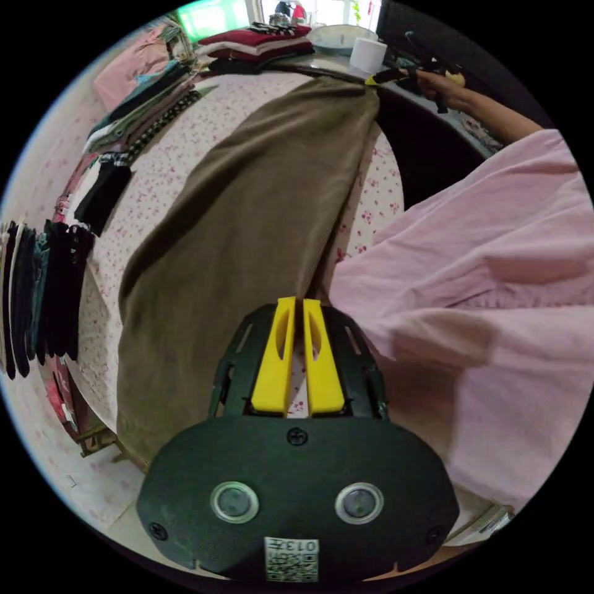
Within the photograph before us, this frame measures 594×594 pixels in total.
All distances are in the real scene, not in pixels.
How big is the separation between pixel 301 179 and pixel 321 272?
19.6 cm

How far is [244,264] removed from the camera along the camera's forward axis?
0.954 feet

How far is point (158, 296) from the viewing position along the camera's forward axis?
0.934 feet

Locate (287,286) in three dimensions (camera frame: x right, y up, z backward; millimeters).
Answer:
(-18, 26, -291)

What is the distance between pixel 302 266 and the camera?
28.8 centimetres

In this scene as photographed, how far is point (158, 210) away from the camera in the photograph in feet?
1.069

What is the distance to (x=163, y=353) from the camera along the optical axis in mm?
286

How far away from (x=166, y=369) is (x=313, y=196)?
0.457 meters

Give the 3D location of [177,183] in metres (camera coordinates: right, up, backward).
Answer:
(-0.316, 0.310, -0.327)

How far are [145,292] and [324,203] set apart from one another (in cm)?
39.7

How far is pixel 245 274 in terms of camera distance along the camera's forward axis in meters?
0.291

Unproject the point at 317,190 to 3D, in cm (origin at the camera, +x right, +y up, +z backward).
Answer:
(3.6, 21.7, -30.0)

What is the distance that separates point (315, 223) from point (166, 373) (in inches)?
16.59

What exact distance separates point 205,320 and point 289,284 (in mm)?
167

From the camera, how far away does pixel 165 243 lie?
0.880ft

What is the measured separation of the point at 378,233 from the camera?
301 millimetres

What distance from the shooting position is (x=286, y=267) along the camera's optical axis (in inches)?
11.54

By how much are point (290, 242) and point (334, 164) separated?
0.207m
